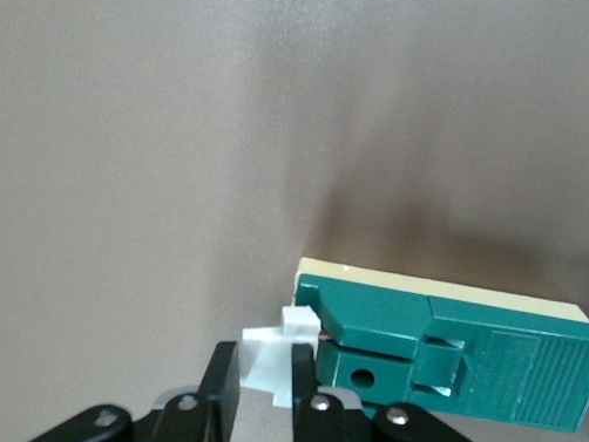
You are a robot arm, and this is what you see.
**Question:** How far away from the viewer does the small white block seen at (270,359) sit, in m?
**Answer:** That's 0.160 meters.

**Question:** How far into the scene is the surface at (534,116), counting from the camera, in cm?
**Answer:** I'd estimate 16.5 centimeters.

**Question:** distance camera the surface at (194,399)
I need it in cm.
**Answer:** The camera is 12.1 centimeters from the surface at (194,399).

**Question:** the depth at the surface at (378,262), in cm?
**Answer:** That's 19.1 centimeters.

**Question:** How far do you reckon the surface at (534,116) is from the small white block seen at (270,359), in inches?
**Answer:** Roughly 5.1 inches.

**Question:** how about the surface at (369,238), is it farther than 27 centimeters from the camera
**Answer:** no

